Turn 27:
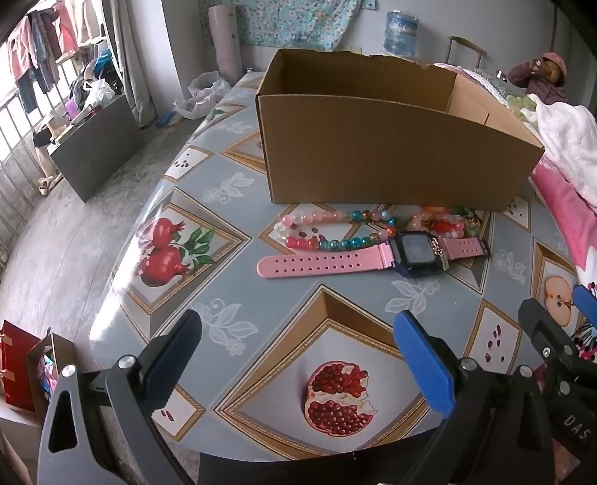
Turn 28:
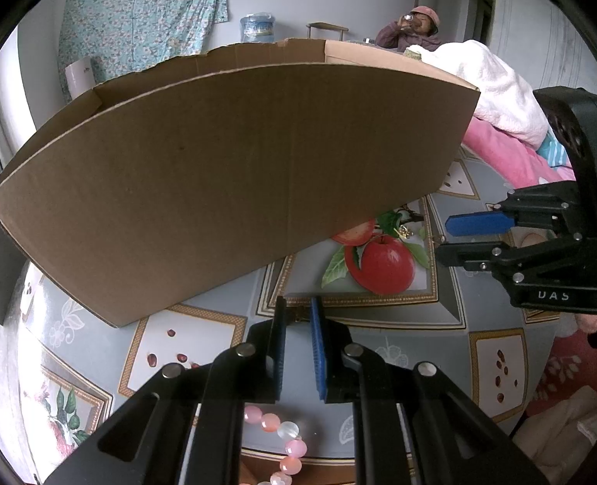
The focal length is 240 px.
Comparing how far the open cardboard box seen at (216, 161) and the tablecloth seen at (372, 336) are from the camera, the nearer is the open cardboard box.
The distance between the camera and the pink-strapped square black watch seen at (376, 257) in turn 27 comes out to 19 centimeters.
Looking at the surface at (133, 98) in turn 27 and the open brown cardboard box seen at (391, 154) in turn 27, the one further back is the surface at (133, 98) in turn 27.
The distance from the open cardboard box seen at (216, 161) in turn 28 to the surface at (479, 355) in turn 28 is 18 centimeters.
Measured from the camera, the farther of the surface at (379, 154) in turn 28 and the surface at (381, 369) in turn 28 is the surface at (379, 154) in turn 28.
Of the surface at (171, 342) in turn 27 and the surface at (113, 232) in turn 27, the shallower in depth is the surface at (171, 342) in turn 27.
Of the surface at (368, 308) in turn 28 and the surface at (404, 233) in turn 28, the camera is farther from the surface at (404, 233) in turn 28.
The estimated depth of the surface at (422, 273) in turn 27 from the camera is 18 centimeters.
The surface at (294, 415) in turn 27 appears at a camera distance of 13 centimeters.
